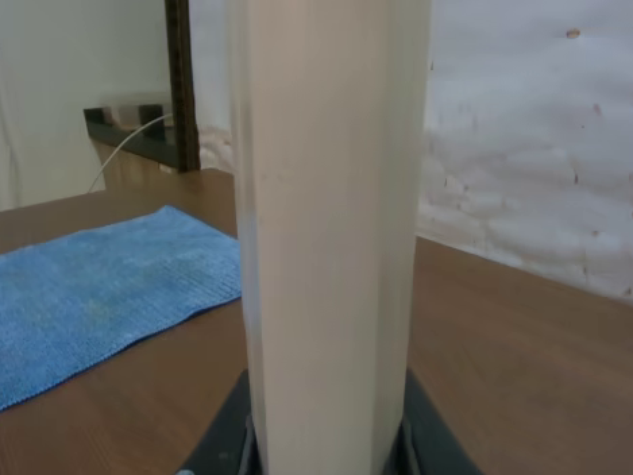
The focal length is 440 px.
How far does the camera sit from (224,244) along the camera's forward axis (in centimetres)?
57.0

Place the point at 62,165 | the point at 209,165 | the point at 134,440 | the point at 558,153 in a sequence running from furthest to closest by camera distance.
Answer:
the point at 62,165 → the point at 209,165 → the point at 558,153 → the point at 134,440

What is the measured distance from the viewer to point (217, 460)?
0.067m

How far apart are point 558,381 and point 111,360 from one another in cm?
35.6

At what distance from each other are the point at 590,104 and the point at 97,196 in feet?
2.418

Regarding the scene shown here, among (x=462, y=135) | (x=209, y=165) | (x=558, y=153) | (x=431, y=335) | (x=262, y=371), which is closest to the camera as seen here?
(x=262, y=371)

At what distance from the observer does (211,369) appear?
0.356m

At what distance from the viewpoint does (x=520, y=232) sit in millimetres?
492

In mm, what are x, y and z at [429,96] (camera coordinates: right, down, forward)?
(138, -171, 535)

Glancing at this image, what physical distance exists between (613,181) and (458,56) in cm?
21.3

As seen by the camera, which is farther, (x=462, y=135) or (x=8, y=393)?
(x=462, y=135)

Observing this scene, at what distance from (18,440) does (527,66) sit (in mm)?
540

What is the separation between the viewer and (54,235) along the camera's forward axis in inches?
24.23

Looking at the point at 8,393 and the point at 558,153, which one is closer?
the point at 8,393

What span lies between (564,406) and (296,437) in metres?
0.317

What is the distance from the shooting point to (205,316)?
1.396 feet

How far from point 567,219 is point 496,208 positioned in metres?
0.077

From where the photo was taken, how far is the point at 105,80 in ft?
5.020

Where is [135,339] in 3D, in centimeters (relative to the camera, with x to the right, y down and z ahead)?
(-15.8, 8.9, 38.7)

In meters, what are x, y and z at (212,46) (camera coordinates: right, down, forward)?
(-0.200, -0.368, 0.855)

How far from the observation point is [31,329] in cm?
40.5

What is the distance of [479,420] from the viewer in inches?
11.81
